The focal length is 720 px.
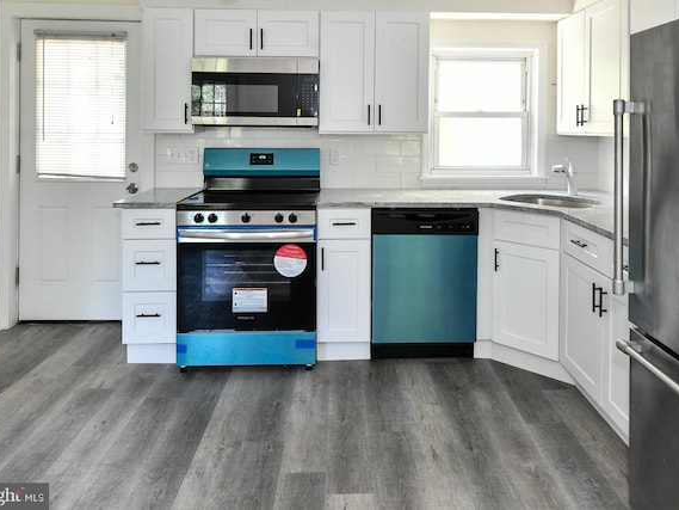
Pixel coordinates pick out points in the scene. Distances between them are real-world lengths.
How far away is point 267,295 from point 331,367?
1.75 feet

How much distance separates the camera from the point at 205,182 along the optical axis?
14.9 feet

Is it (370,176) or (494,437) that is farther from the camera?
(370,176)

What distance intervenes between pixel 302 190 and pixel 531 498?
103 inches

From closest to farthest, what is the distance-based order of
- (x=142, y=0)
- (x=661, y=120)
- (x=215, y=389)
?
1. (x=661, y=120)
2. (x=215, y=389)
3. (x=142, y=0)

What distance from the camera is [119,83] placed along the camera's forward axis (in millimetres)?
4663

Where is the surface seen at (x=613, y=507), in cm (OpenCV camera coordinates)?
(90, 83, 234)

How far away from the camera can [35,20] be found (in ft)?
15.1

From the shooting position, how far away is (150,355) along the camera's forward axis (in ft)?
13.0

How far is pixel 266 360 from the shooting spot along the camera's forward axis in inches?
151

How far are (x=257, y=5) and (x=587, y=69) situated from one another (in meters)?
1.96

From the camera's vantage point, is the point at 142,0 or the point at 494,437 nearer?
the point at 494,437

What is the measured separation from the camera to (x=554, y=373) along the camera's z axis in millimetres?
3680

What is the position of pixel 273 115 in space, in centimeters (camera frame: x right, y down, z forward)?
(-39, -83, 424)

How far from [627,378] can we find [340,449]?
3.69 feet

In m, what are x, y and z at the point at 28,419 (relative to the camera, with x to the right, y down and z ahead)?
(-1.34, 0.71, 3.10)

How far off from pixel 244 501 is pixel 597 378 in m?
1.56

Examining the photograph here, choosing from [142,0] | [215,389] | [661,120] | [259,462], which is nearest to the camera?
[661,120]

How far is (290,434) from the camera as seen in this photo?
298 cm

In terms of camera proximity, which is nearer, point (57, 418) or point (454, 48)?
point (57, 418)

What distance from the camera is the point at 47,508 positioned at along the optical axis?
2.35 meters

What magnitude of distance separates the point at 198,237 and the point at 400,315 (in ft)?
3.88

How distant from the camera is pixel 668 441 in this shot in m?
1.81
